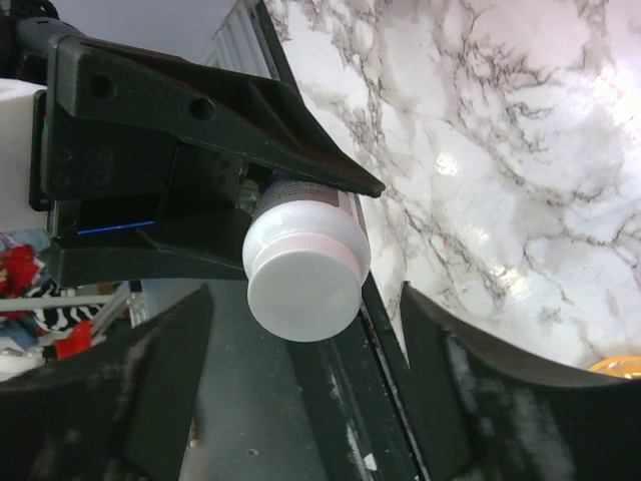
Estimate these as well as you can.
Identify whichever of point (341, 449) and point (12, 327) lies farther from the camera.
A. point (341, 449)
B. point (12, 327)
B
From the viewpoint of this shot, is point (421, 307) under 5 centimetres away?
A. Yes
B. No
B
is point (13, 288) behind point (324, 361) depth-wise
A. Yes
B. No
A
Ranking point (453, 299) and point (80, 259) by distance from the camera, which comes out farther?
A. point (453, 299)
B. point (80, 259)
A
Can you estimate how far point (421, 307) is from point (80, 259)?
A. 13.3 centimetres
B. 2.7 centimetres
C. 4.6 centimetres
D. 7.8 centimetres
A
